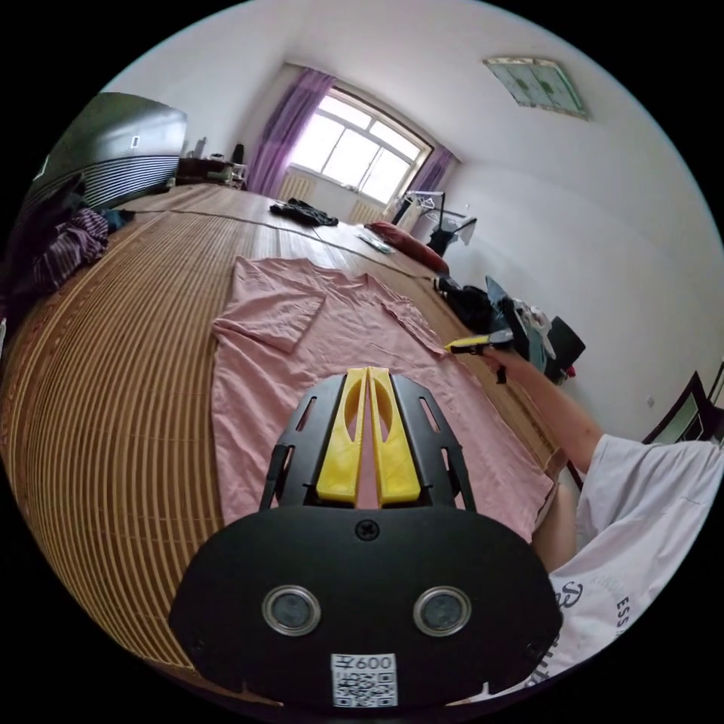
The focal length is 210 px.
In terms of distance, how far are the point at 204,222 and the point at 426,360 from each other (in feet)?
5.80

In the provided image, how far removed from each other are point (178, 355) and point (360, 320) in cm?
78.3

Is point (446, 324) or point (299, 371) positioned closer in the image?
point (299, 371)

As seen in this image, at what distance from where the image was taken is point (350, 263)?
153.9cm

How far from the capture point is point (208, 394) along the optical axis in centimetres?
44.8

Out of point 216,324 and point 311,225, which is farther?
point 311,225

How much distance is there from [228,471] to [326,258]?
1.46 meters

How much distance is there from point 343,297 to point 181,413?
933 millimetres

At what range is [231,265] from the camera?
2.769 feet

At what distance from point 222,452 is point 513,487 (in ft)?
3.64

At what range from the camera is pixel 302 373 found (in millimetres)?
644

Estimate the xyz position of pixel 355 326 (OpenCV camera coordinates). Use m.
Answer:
(-0.050, -0.203, 0.979)

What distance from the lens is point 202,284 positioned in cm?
67.6

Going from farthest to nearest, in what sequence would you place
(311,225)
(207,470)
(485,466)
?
(311,225)
(485,466)
(207,470)

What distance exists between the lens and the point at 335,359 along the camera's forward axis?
768mm

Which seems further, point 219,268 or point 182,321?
point 219,268

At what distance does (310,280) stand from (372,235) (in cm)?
231.4

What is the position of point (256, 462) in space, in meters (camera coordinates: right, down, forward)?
(-0.236, 0.200, 0.397)

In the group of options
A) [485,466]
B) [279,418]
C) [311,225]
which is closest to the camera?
[279,418]

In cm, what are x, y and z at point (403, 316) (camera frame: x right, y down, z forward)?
(22.5, -32.8, 127.2)

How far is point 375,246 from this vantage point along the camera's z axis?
2380mm

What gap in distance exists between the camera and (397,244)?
2762 mm

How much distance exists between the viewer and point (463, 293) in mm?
1867
